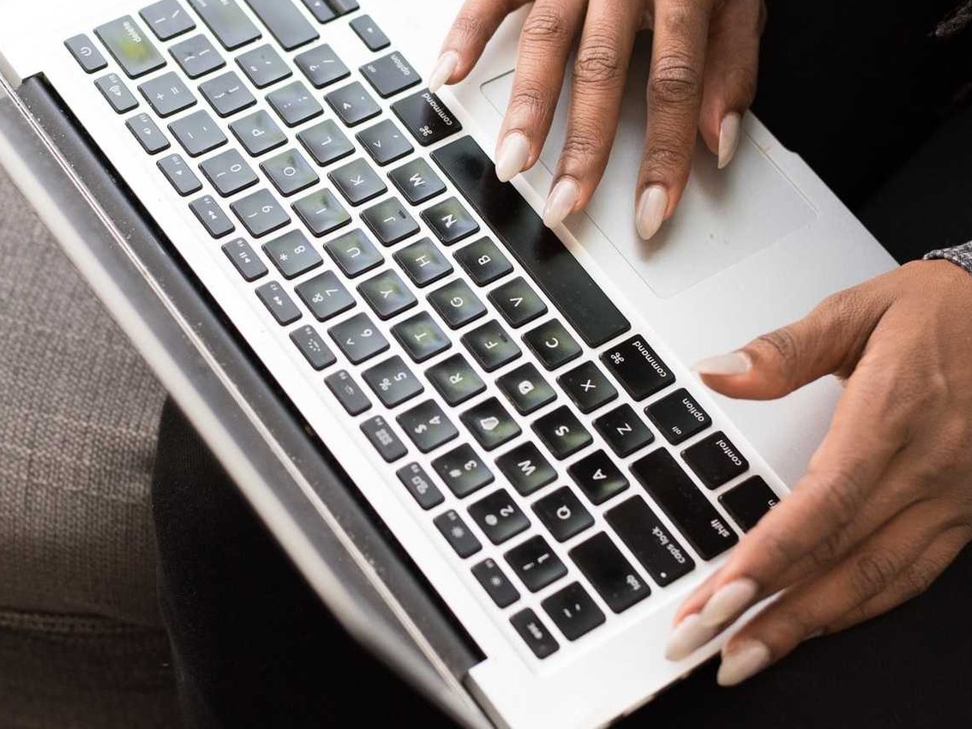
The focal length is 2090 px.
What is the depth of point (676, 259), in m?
0.737
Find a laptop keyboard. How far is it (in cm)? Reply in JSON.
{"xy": [426, 298], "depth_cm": 71.9}
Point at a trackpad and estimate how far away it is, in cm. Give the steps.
Position in the image: (700, 213)
Edges: (480, 88), (776, 239)
Size in the image = √((776 - 480)² + (239 - 88)²) = 332 px
Actual size ≈ 12.0 cm
Depth = focal length × actual size / size in the image = 2090 × 12.0 / 332 = 75.5 cm
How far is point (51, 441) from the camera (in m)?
0.858
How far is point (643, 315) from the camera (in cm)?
72.1
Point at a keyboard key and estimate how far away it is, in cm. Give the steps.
Position in the image: (531, 243)
Edges: (447, 144), (613, 336)
Size in the image = √((613 - 447)² + (336 - 144)²) = 254 px
Actual size ≈ 8.9 cm
Depth = focal length × actual size / size in the image = 2090 × 8.9 / 254 = 73.2 cm
